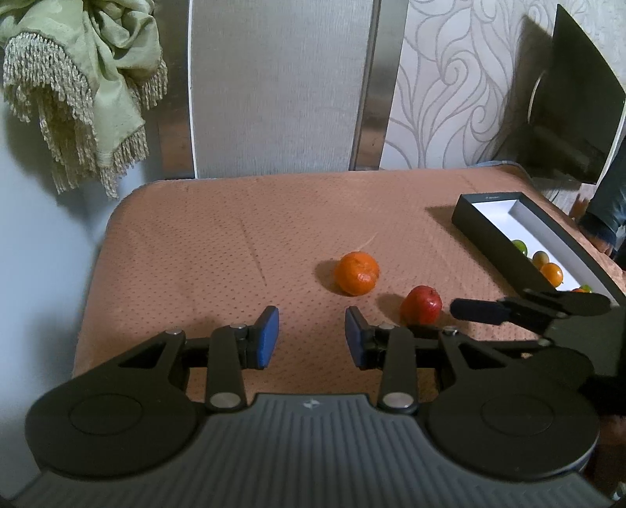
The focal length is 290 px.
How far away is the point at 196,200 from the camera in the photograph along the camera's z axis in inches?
13.90

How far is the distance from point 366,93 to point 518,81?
0.523 m

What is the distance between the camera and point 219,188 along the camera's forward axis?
14.80 inches

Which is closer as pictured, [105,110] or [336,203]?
[105,110]

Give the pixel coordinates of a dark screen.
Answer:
[576,113]

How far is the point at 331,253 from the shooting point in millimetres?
297

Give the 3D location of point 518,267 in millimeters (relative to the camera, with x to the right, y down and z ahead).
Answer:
(231, 24, 270)

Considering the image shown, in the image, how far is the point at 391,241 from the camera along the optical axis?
324 millimetres

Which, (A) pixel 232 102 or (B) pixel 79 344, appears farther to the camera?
(A) pixel 232 102

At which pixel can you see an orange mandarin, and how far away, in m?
(357, 272), 0.243 m

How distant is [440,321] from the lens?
0.240 m

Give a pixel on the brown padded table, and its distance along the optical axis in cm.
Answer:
(219,249), 28.4 cm

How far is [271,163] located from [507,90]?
0.653 meters

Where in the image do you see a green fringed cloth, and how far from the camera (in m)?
(86, 90), 0.187 m

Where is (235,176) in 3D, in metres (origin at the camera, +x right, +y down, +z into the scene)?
(-0.133, -0.118, 0.478)

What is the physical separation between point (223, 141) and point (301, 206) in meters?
0.190

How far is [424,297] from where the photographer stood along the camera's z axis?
222 millimetres

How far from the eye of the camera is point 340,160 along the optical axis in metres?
0.520

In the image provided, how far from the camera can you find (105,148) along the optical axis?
269 millimetres

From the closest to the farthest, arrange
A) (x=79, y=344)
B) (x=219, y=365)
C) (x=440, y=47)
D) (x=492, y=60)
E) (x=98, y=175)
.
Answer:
(x=219, y=365) → (x=79, y=344) → (x=98, y=175) → (x=440, y=47) → (x=492, y=60)

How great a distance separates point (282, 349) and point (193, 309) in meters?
0.082

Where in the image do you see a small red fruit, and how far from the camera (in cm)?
[421,305], 22.0 cm
